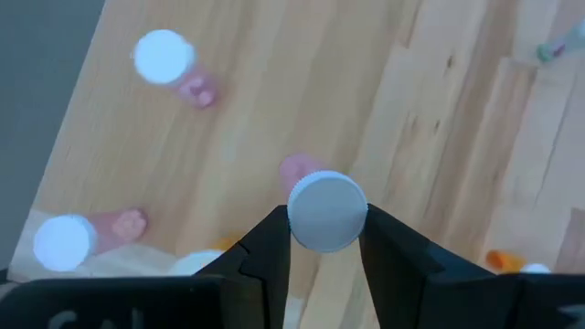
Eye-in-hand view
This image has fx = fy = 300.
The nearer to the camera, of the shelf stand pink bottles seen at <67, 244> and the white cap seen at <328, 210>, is the white cap.
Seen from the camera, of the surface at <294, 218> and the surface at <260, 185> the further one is the surface at <260, 185>.
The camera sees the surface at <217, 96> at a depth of 20.3 cm.
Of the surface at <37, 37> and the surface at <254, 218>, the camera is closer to the surface at <254, 218>.
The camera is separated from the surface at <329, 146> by 20.2 cm.
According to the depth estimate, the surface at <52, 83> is 104.1 cm from the camera.
